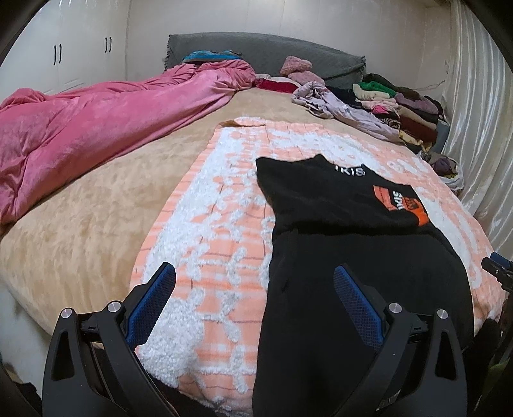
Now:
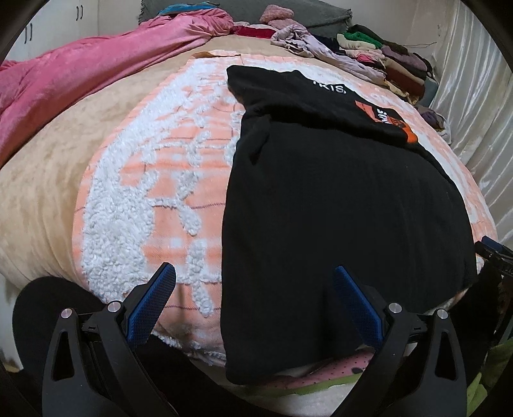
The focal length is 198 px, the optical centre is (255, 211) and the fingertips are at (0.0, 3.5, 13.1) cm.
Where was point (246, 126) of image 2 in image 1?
[277, 246]
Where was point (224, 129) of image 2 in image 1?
[257, 243]
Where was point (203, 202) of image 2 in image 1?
[242, 318]
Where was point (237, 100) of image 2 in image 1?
[266, 201]
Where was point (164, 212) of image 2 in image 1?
[212, 325]
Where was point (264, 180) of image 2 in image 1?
[291, 307]
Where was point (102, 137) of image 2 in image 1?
[141, 230]
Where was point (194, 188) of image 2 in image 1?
[235, 306]
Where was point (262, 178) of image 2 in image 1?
[291, 304]
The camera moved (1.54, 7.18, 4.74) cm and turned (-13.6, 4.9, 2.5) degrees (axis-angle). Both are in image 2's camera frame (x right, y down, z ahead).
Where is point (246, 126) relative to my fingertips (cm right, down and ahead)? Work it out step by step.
In image 1: (277, 246)
Lens distortion: too large to triangulate
Depth by eye ≈ 18.5 cm
Right of the camera ≈ -0.9 cm
Down from the camera ≈ -8.5 cm
Offset = (right, down, depth) - fingertips = (-0.9, -8.5, 18.5) - (0.0, 3.5, 13.1) = (-0.9, -12.0, 5.4) cm
Would the fingertips close on that exact spot? no
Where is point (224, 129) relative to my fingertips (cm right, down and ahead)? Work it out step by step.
In image 1: (257, 243)
Lens distortion: too large to triangulate
Depth by eye ≈ 19.9 cm
Right of the camera ≈ -3.3 cm
Down from the camera ≈ -8.8 cm
Offset = (right, down, depth) - fingertips = (-3.3, -8.8, 19.9) - (0.0, 3.5, 13.1) = (-3.3, -12.3, 6.8) cm
Would the fingertips close on that exact spot? no
